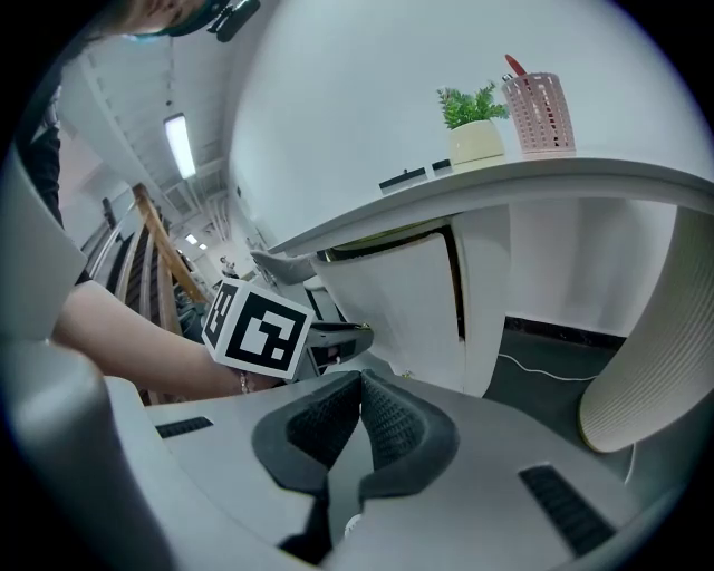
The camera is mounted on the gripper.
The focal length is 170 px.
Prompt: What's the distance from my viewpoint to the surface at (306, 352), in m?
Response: approximately 0.14 meters

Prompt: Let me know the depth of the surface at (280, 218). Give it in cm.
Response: approximately 177 centimeters

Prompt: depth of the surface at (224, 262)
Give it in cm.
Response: approximately 416 centimeters

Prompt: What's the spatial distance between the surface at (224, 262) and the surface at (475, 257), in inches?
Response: approximately 226 inches

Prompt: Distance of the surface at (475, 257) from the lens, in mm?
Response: approximately 201 millimeters

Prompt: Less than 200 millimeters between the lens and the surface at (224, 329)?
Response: yes

